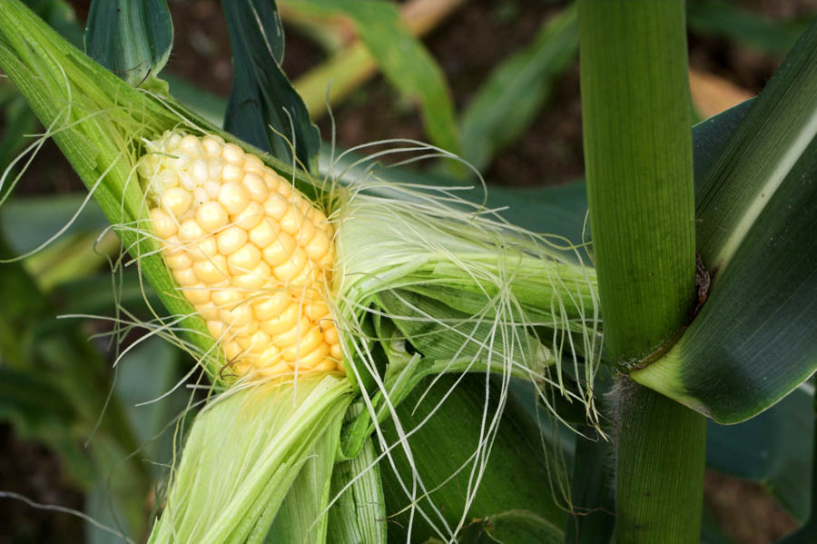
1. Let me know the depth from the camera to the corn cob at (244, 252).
It's roughly 31.0 cm from the lens.
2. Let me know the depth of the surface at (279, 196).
It's roughly 31.3 cm from the lens.
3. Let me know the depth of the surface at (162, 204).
It's roughly 30.8 cm from the lens.
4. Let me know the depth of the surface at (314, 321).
It's roughly 32.1 cm from the lens.
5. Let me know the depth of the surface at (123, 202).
It's roughly 30.7 cm from the lens.
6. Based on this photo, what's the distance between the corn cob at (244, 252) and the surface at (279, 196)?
I get 2.0 cm.
